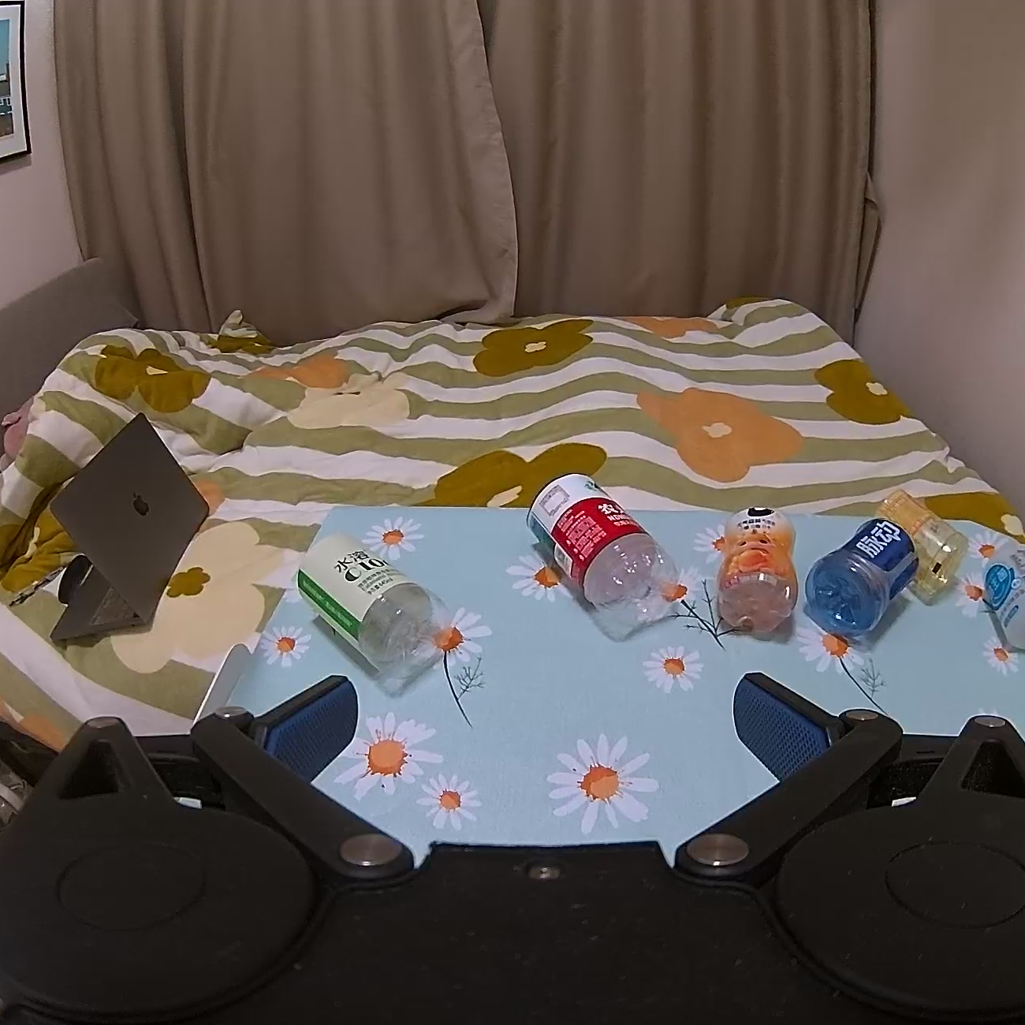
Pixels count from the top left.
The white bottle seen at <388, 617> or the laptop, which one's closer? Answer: the white bottle
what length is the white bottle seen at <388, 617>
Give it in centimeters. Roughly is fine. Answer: 12 cm
